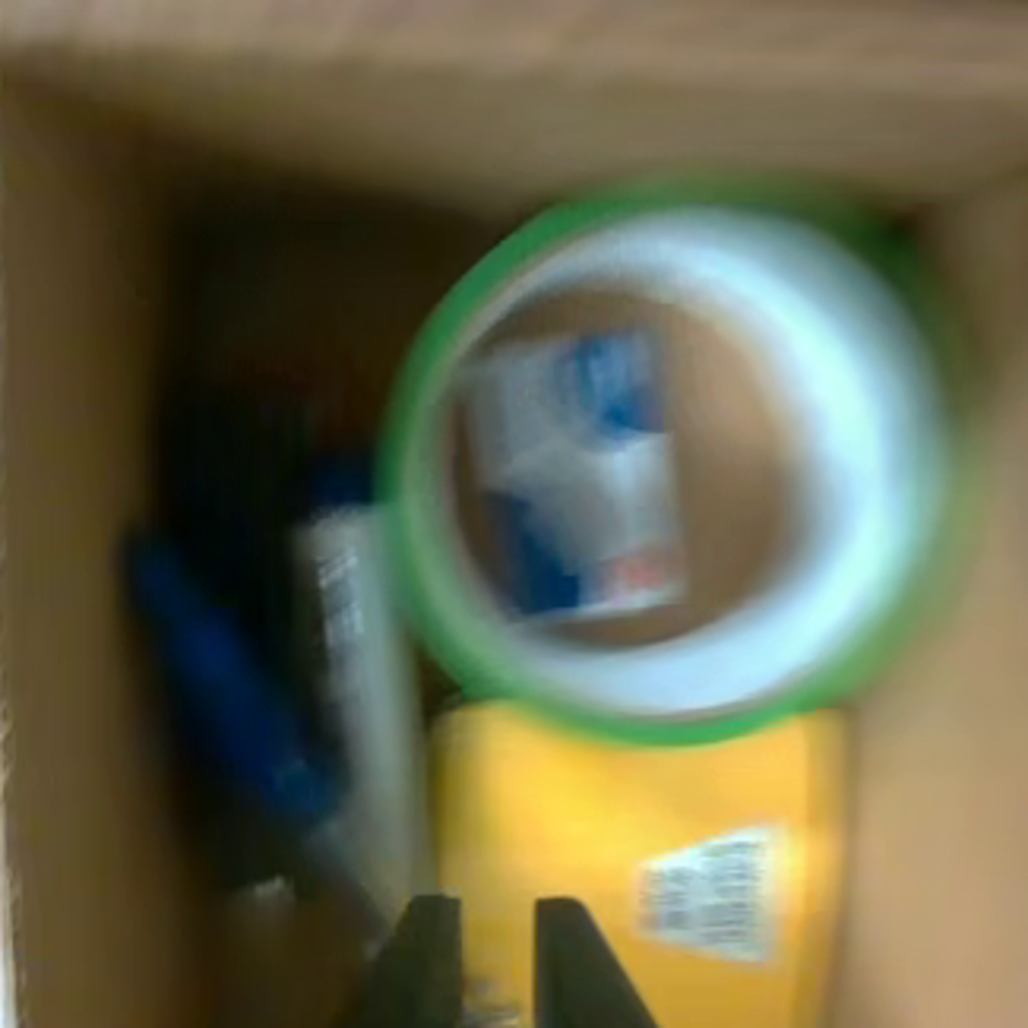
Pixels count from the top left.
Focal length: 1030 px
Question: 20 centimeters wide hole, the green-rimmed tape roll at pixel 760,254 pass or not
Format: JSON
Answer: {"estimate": true}

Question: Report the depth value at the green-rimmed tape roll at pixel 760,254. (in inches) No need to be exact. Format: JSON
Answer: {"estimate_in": 6}

